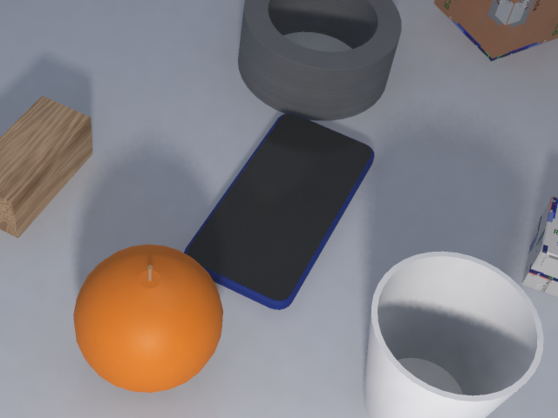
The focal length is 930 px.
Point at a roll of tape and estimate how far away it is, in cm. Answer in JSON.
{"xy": [313, 71], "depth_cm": 60.1}
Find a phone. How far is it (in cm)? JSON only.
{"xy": [281, 211], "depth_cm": 57.0}
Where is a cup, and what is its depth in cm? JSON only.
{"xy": [448, 339], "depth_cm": 50.4}
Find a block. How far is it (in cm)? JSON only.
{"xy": [39, 160], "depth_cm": 54.1}
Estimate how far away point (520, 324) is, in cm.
45.9
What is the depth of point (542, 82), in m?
0.689
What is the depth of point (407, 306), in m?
0.487
